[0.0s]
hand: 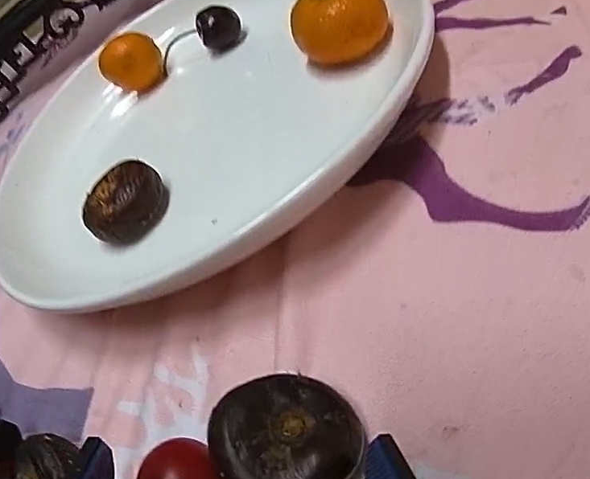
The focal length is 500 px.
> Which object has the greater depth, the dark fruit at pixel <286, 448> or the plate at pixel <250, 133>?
The plate.
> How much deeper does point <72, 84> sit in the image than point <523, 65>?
12.2 cm.
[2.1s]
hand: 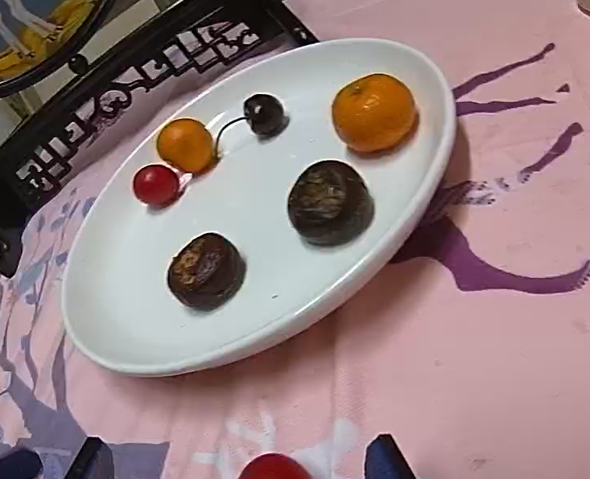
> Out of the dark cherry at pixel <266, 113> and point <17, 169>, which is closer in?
The dark cherry at pixel <266, 113>.
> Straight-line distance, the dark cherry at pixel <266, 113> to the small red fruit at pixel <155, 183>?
8.9 cm.
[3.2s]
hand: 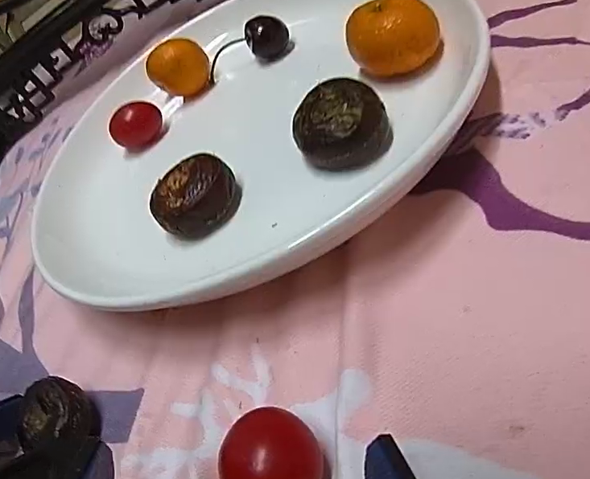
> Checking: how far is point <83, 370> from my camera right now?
20.9 cm.
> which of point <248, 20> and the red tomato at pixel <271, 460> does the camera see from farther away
Point <248, 20>.
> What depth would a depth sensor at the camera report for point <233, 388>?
16.9 cm.
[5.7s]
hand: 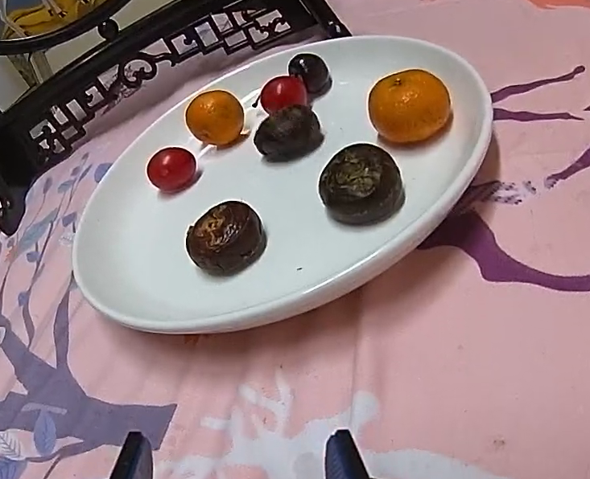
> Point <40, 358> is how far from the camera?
27.1 cm.
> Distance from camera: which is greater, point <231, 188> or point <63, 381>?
Point <231, 188>.
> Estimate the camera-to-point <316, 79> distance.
34.0 cm.
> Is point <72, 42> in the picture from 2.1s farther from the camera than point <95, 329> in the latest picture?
Yes.
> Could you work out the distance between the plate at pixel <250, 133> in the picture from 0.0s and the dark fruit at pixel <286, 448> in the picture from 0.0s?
15.1 cm.
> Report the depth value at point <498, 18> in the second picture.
31.1 cm.
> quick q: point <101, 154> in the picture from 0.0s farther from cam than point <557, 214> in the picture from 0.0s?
Yes.
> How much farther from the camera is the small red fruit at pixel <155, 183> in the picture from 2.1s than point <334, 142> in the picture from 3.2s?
13.8 cm.
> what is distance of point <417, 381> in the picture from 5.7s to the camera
17.8 cm.
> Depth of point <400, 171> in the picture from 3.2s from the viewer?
15.0 cm.
